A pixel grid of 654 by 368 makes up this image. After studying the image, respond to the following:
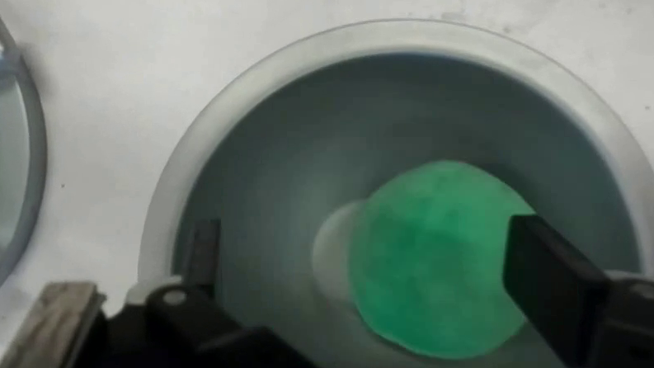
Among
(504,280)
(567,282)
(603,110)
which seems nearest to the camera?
(567,282)

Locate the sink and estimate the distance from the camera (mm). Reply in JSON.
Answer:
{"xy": [261, 158], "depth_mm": 202}

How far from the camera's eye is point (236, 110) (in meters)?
0.19

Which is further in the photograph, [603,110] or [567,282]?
[603,110]

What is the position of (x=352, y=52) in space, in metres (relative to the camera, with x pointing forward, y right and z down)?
(0.198, 0.008, -0.043)

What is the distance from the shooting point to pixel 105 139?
0.20 meters

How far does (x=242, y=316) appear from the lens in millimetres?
196

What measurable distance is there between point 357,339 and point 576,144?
93 mm

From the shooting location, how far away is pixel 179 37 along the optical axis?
0.656 ft

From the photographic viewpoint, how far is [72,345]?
97 millimetres

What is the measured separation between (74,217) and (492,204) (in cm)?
13.7

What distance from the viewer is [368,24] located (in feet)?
0.66

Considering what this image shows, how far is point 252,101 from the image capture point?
0.630ft

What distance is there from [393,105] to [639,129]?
7.7cm

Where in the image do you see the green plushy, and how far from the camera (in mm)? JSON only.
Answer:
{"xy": [438, 261], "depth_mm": 189}

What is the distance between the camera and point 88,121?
0.20 meters

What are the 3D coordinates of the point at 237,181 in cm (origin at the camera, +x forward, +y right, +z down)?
(20.0, -3.0, -0.1)

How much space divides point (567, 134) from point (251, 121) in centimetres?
9.8

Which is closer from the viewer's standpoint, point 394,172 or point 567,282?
point 567,282
